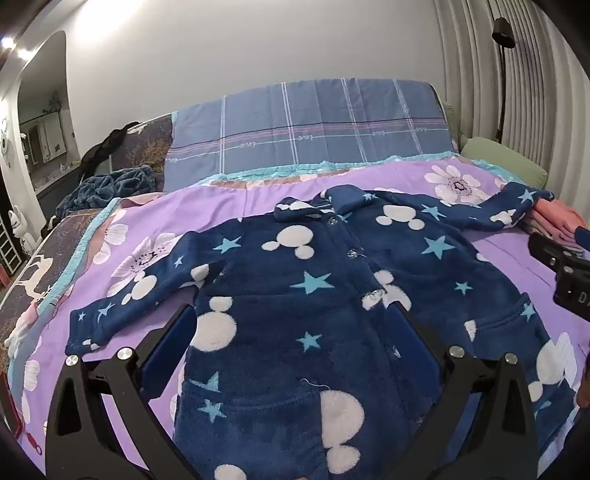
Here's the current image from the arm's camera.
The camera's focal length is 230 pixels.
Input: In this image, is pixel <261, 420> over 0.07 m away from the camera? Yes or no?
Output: Yes
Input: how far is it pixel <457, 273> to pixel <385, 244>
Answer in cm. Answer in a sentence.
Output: The distance from pixel <457, 273> to pixel <385, 244> is 12.4 cm.
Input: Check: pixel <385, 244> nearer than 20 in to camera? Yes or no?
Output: Yes
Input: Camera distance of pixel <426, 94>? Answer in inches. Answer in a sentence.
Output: From the viewpoint of this photo, pixel <426, 94> is 36.5 in away.
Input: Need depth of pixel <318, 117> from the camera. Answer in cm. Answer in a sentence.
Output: Along the camera's viewing axis, pixel <318, 117> is 93.8 cm out.
